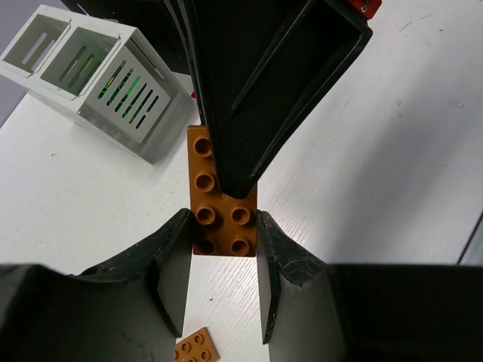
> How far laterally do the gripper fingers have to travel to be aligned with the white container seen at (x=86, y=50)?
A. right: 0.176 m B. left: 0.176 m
B
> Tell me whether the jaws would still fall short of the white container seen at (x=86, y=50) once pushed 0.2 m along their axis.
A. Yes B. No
A
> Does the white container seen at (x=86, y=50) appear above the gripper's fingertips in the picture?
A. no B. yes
B
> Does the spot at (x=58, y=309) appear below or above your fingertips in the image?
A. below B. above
A
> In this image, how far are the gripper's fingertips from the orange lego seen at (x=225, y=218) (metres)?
0.011 m
